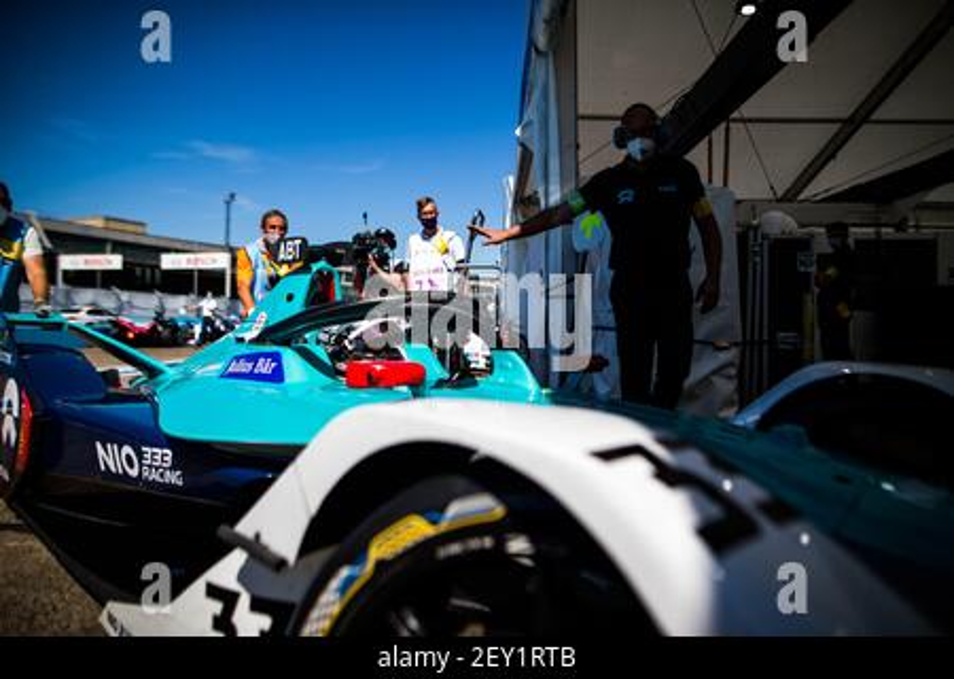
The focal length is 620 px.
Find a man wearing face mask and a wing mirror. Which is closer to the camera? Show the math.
Man wearing face mask: at (645, 255), depth ≈ 274.2 cm
Wing mirror: at (384, 374), depth ≈ 174.0 cm
Compare the depths: 174.0 < 274.2
Answer: wing mirror
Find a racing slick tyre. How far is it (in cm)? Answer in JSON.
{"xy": [467, 569], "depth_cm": 100.1}
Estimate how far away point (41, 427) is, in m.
1.833
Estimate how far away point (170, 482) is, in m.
1.710
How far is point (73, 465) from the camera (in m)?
1.836
